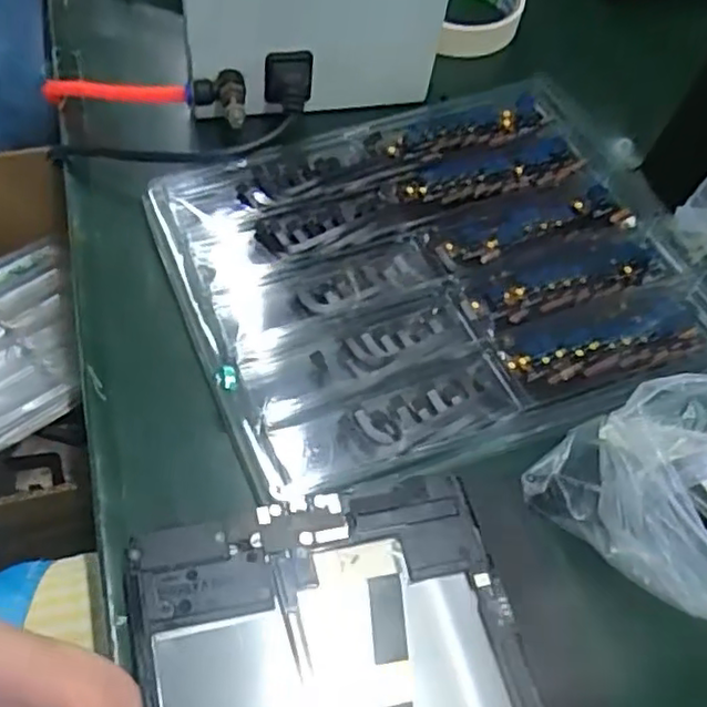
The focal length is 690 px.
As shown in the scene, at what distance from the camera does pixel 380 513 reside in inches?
11.85

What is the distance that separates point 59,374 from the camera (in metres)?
0.637

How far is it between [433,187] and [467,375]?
0.126 meters

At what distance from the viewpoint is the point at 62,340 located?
656 millimetres

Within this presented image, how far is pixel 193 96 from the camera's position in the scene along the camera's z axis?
0.447 m

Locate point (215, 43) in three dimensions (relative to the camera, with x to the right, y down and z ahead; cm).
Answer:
(-8.9, -19.0, 44.8)

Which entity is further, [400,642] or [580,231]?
[580,231]

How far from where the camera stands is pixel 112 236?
40.7 centimetres

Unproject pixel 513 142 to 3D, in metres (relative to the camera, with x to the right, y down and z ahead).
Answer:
(0.094, -0.127, 0.463)

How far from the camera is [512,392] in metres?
0.365

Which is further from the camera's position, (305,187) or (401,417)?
(305,187)

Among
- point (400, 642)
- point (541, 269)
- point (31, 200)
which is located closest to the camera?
point (400, 642)

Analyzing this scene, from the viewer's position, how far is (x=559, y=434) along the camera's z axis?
34.6cm

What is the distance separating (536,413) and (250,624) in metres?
0.175

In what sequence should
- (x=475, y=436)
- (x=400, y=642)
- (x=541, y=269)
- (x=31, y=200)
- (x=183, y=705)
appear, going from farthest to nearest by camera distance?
(x=31, y=200)
(x=541, y=269)
(x=475, y=436)
(x=400, y=642)
(x=183, y=705)

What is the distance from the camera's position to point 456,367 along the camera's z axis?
0.370 meters

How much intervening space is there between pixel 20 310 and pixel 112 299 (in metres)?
0.362

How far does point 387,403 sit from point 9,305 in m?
0.514

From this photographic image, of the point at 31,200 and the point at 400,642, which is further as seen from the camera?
the point at 31,200

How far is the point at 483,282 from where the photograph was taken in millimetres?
402

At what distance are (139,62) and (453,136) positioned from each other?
25.8 cm

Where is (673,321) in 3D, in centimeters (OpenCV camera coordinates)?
(16.5, -1.4, 40.0)
